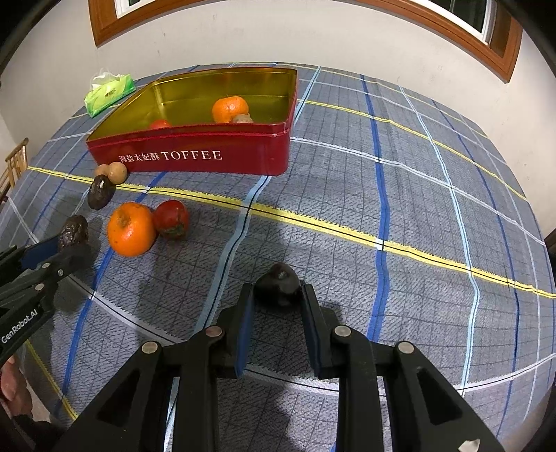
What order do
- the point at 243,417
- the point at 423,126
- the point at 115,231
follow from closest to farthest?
1. the point at 243,417
2. the point at 115,231
3. the point at 423,126

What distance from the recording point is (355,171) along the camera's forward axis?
0.623 ft

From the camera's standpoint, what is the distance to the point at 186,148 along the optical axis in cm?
16.2

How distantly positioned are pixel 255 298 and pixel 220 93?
0.999 feet

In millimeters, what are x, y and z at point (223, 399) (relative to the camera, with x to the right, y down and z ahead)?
(-32, 96, 97)

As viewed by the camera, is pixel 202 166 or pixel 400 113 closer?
pixel 202 166

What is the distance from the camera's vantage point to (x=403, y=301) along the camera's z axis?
0.13 metres

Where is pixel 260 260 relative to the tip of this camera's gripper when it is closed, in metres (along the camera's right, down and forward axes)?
(-0.012, -0.020, 0.013)

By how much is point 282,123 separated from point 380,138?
156 mm

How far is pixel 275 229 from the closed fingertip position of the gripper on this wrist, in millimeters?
49

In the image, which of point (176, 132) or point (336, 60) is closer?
point (176, 132)

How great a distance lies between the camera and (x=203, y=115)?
0.24 metres

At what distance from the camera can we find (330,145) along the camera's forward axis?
0.21 meters

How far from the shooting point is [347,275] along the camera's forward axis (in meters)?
0.14

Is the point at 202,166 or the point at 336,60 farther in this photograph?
the point at 336,60

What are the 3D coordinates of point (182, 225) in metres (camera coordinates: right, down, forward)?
(-0.065, -0.007, 0.138)

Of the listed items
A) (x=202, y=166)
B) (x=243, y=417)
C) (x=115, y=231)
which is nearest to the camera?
(x=243, y=417)

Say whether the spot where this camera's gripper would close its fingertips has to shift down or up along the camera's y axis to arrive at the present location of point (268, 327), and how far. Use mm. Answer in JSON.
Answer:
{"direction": "down", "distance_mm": 19}

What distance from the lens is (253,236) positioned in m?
0.15

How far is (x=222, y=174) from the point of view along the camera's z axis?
0.18 metres

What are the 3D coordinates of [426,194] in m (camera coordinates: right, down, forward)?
(0.156, -0.043, 0.181)

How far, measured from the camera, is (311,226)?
15.6 cm

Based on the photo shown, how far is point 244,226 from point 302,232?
0.138 ft

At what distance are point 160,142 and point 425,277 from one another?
248 mm

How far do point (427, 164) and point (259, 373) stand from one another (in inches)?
10.99

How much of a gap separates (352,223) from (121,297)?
186mm

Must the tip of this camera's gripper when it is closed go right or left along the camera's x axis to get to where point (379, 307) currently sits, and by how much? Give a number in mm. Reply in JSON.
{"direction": "right", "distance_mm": 68}
